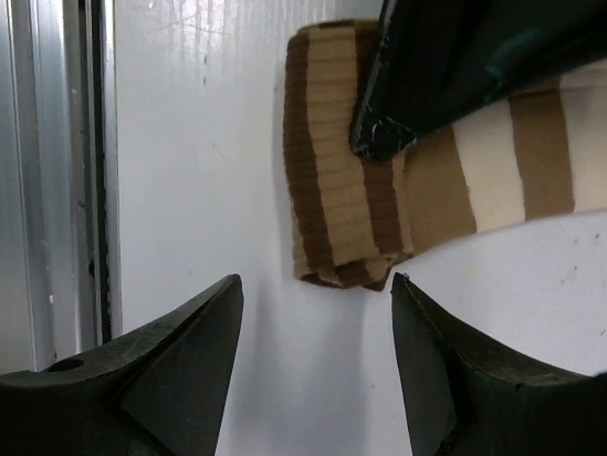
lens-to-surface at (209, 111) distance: 17.2 cm
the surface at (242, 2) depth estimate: 16.4 cm
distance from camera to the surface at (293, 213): 15.4 cm
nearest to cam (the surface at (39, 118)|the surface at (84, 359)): The surface at (84, 359)
